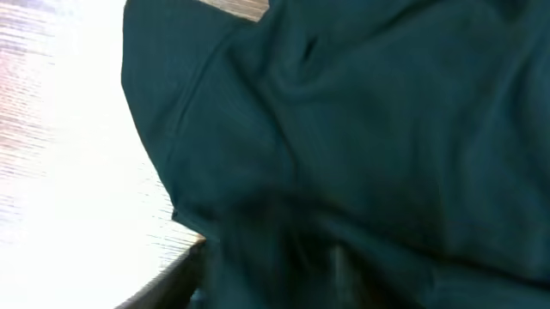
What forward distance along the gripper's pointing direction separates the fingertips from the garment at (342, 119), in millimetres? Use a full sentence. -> Moving straight along its axis, the tool tip reaches the level of the garment at (342, 119) after 107 mm.
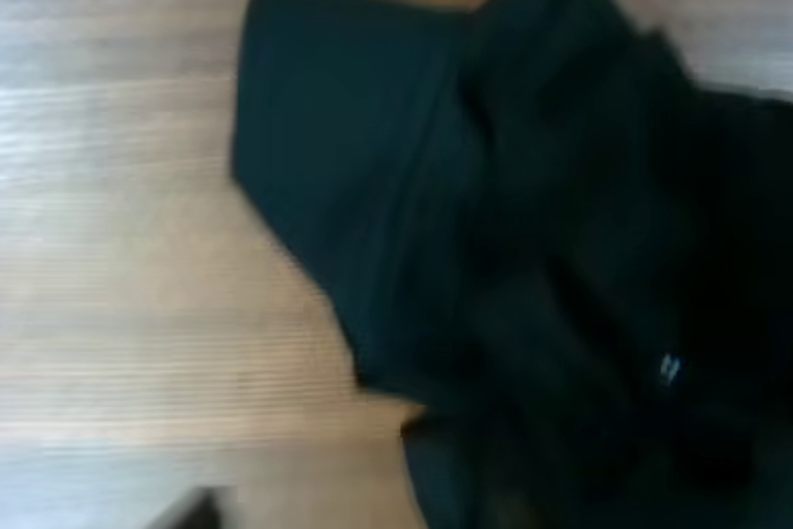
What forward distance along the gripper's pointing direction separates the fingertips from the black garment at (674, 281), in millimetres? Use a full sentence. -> Moving straight along its axis, the tool tip reaches the level of the black garment at (674, 281) after 133 mm.
